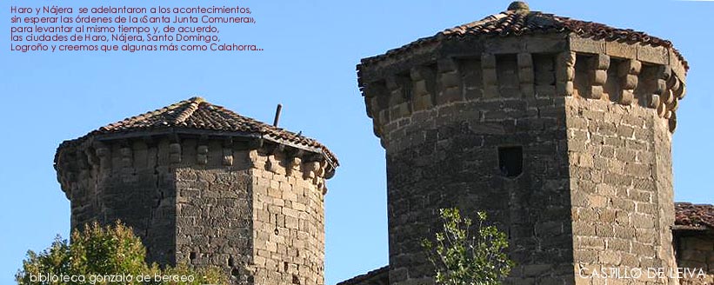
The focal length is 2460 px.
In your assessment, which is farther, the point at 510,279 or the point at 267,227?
the point at 267,227

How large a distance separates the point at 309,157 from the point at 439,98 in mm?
7029

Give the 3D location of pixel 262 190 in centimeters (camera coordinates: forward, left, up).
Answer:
(3738, 144, -73)

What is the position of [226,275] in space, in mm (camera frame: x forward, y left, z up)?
(36406, 1929, -1974)

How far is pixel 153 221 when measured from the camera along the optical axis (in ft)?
120

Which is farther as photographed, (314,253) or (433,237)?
(314,253)

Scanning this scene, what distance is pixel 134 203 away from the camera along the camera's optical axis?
121 feet

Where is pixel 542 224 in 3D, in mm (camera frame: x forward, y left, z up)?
(30422, -2289, -1016)

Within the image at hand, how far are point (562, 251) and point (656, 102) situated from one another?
2.68m

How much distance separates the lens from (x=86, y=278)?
97.8 feet

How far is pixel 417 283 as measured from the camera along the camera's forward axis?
30.8 meters

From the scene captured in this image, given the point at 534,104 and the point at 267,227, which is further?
the point at 267,227

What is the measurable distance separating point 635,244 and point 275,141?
8.22 m

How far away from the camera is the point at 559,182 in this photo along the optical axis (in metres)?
30.6

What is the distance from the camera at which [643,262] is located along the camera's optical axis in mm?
30688

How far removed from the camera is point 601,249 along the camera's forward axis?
30.4m

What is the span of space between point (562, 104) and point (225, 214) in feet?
25.3

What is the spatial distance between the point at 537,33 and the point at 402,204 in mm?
2837

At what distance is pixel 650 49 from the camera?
31.3m

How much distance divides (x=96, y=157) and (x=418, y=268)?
25.8 ft

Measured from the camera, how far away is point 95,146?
121ft
